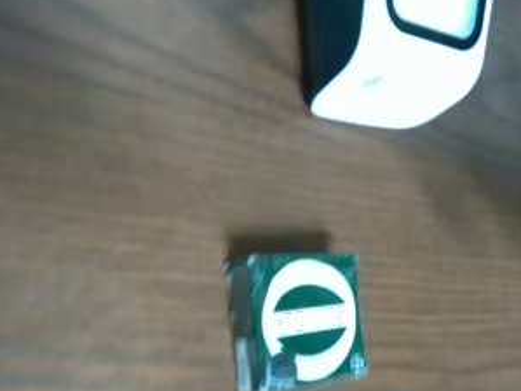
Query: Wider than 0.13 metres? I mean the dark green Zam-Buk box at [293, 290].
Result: no
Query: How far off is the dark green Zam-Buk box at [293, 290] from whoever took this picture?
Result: 0.270 metres.
